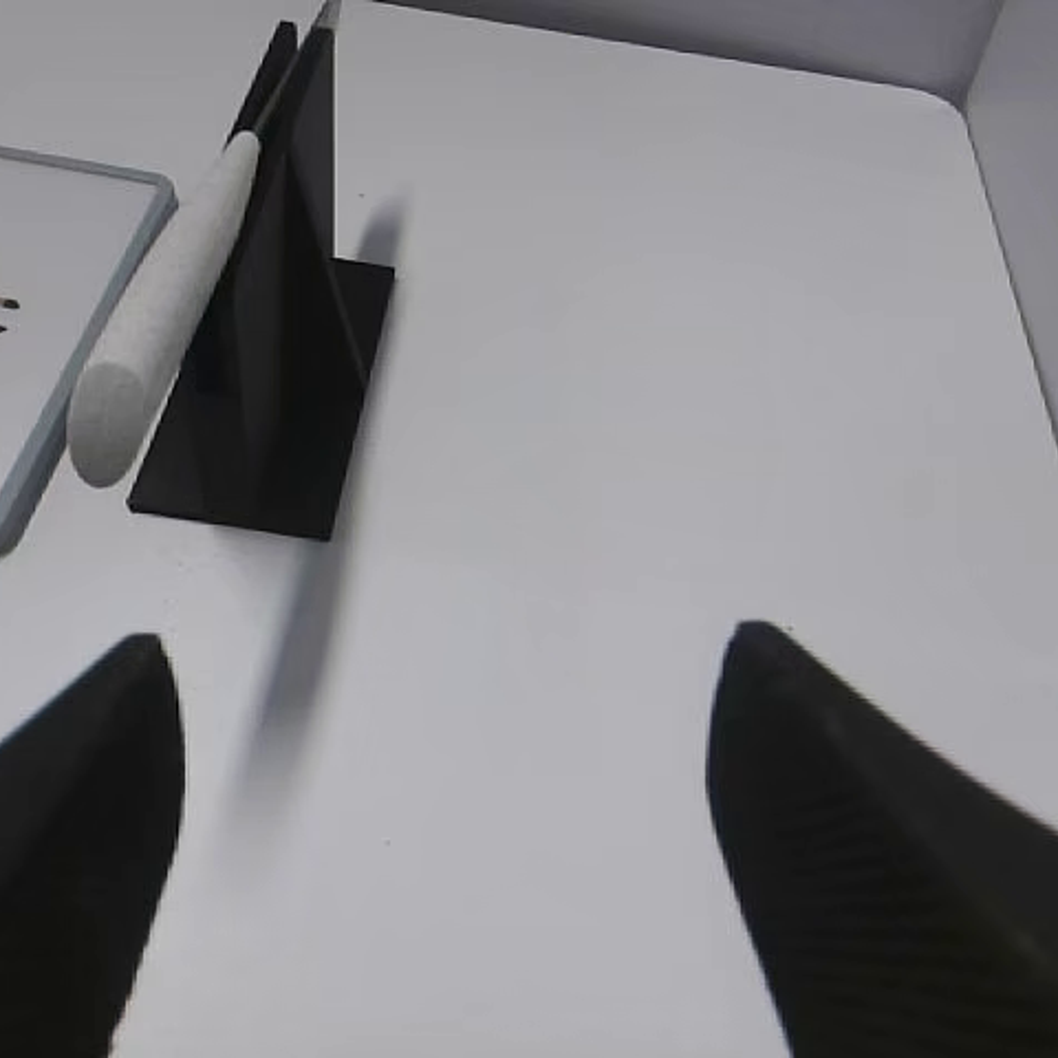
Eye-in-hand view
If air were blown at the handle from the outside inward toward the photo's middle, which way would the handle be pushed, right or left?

Right

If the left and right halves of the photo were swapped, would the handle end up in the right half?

Yes

